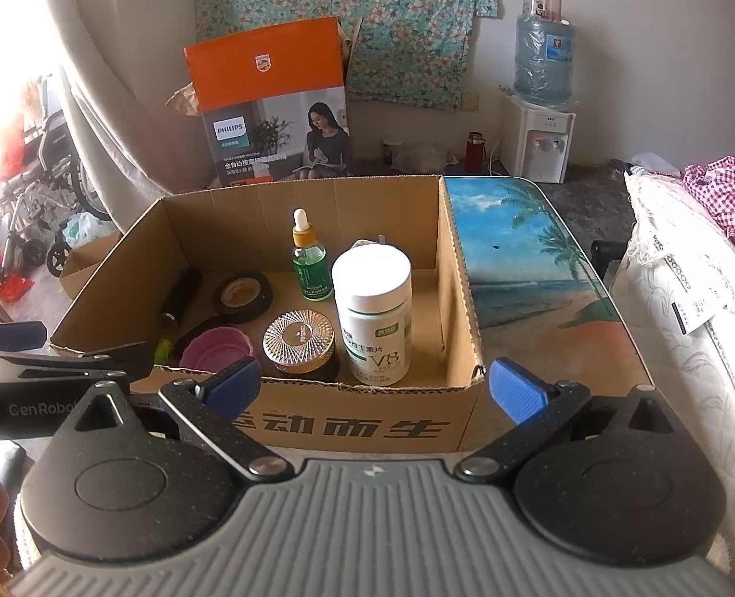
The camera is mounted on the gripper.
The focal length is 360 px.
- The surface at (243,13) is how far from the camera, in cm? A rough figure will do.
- 119 centimetres
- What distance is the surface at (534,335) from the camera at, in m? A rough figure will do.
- 0.32 metres
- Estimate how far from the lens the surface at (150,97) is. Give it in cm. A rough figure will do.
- 104 centimetres
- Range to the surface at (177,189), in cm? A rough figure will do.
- 127 centimetres
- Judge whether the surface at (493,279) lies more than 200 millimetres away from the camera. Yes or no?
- yes
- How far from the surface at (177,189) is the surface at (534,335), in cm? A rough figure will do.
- 141 centimetres
